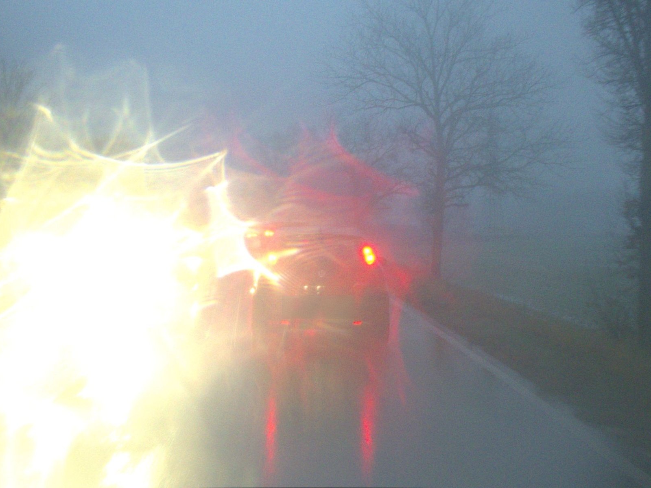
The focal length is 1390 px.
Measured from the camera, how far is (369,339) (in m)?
15.9

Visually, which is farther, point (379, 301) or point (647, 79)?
point (647, 79)

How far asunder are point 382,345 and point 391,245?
115cm

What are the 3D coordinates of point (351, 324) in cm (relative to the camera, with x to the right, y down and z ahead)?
(30, 91, 1585)

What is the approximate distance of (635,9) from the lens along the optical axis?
23.4 metres

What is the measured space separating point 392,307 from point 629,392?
4.19m

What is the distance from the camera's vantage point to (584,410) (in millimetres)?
11275

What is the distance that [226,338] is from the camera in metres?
15.8

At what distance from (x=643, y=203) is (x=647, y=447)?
51.5 ft

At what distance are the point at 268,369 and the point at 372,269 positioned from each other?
1641mm

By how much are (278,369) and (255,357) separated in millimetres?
291

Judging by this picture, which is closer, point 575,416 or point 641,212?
point 575,416

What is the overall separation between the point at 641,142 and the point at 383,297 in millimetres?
11583

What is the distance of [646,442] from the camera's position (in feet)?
31.9

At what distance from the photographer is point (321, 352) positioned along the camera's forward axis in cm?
1584

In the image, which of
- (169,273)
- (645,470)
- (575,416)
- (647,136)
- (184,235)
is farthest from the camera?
(184,235)

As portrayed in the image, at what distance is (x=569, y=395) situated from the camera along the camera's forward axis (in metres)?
12.3

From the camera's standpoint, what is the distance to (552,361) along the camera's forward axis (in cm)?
1492

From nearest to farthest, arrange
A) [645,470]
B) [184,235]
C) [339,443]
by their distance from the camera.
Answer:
1. [645,470]
2. [339,443]
3. [184,235]

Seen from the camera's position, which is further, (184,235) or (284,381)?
(184,235)

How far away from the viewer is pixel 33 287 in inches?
998

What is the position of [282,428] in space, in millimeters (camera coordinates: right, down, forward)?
(-485, 2071, 15722)

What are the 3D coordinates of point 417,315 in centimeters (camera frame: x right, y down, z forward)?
(105, 81, 1590)
